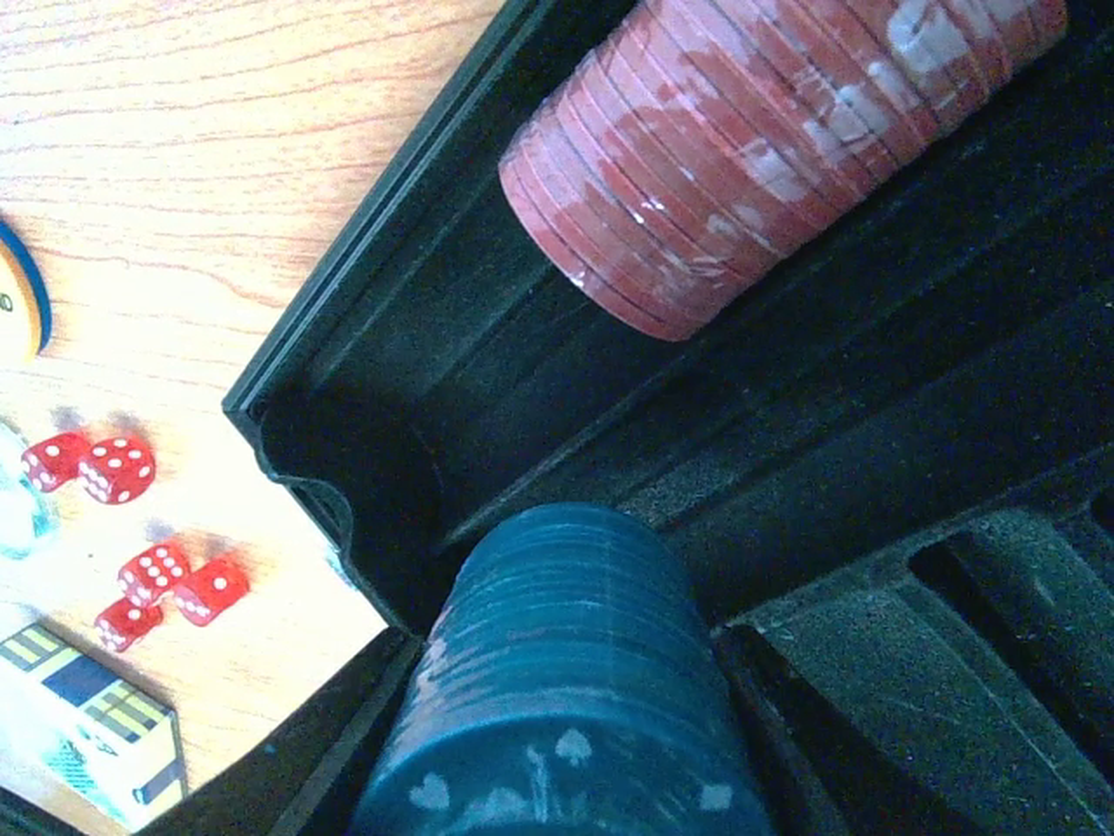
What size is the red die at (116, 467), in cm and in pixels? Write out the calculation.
Physical size ≈ 2.1 cm
Opposite edges: (116, 438), (116, 502)
Apparent size = 502 - 438 = 64 px
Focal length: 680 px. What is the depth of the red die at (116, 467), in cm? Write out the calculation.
Distance from the camera = focal length * physical size / apparent size = 680 * 2.1 / 64 = 22.3 cm
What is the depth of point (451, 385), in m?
0.150
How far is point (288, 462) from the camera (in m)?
0.138
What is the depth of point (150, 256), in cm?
18.8
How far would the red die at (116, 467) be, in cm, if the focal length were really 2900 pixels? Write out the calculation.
Distance from the camera = focal length * physical size / apparent size = 2900 * 2.1 / 64 = 95.2 cm
